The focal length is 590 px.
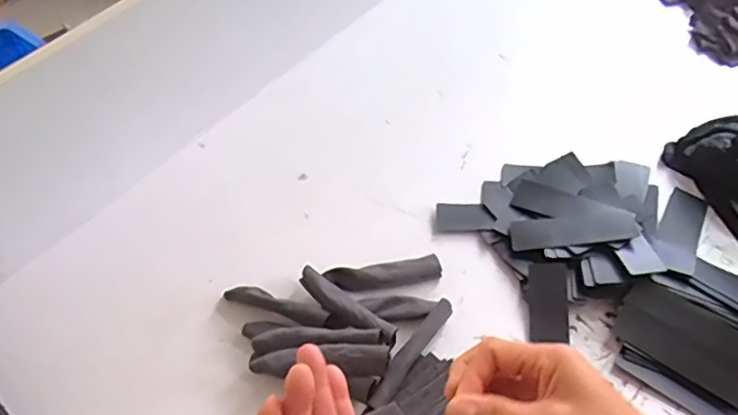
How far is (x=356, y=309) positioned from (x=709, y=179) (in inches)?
20.23

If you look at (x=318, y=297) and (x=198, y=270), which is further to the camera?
(x=198, y=270)

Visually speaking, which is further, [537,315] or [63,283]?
[63,283]

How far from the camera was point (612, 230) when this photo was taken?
0.733 m

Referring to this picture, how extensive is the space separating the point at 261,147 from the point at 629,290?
1.848 ft

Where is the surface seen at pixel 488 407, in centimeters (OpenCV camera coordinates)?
(7.0, 11.8, 34.5)

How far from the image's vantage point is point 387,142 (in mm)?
895

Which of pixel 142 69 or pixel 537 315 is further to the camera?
pixel 142 69

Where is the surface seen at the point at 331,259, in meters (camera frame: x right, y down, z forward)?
(-0.051, 0.070, 0.794)

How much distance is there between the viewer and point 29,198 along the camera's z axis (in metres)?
0.837

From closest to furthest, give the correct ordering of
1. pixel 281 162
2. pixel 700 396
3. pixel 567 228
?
pixel 700 396 → pixel 567 228 → pixel 281 162

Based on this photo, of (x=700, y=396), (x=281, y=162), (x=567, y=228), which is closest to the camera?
(x=700, y=396)

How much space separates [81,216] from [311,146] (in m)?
0.355

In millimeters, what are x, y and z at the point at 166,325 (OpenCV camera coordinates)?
(-258, 150, 748)

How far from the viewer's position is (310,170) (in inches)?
34.37

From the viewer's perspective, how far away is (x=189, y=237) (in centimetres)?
82.8

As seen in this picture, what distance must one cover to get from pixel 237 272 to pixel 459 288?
11.65 inches

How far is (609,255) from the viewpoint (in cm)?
71.2

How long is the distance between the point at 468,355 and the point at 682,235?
493 mm

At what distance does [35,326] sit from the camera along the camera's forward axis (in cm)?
77.4

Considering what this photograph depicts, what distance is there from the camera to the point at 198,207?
0.875 m

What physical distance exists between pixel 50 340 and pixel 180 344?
180mm

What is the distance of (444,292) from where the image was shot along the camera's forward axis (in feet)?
2.415
